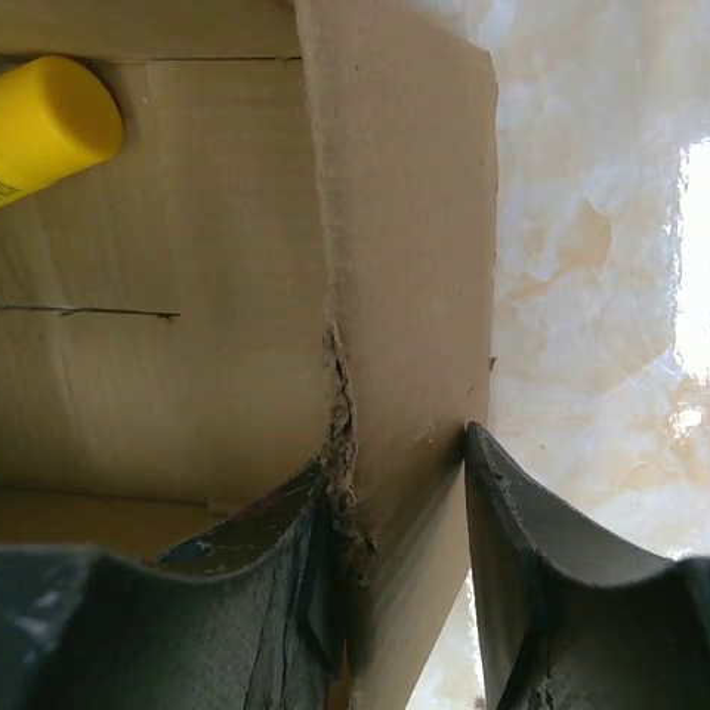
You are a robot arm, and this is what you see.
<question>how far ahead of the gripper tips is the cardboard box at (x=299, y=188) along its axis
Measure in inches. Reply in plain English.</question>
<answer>To be level with the cardboard box at (x=299, y=188), the gripper must still advance 3.0 inches.</answer>
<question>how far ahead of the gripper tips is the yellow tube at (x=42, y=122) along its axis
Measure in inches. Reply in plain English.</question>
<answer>To be level with the yellow tube at (x=42, y=122), the gripper must still advance 2.8 inches.</answer>
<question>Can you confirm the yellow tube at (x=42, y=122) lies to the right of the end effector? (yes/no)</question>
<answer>no</answer>
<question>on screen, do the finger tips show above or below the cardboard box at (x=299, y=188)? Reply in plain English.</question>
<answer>In the 2D image, the finger tips are below the cardboard box at (x=299, y=188).</answer>
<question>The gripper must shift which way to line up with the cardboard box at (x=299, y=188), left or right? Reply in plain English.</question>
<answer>Relative to the gripper, the cardboard box at (x=299, y=188) is on the left.</answer>
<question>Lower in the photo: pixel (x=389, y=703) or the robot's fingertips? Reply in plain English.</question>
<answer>In the photo, pixel (x=389, y=703) appears lower than the robot's fingertips.</answer>
